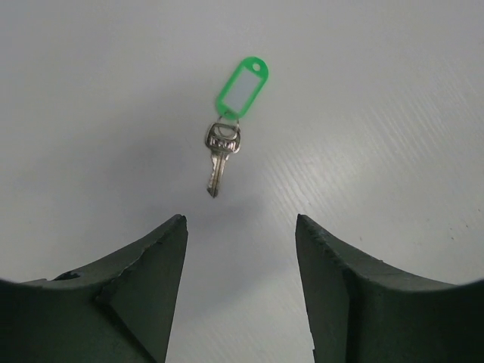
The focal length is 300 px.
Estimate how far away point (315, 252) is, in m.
0.107
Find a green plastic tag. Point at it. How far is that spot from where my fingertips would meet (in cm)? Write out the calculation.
Where the fingertips would meet: at (242, 220), depth ≈ 14.9 cm
Green plastic tag: at (237, 94), depth ≈ 21.0 cm
Forward = object depth - fingertip depth = 21.0 - 14.9 = 6.1 cm
Right of the fingertips ≈ -0.3 cm
Down from the fingertips ≈ -8.1 cm
Distance = sqrt(forward^2 + right^2 + down^2) = sqrt(6.1^2 + (-0.3)^2 + (-8.1)^2) = 10.1 cm
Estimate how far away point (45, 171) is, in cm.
20.8
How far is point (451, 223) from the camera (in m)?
0.222
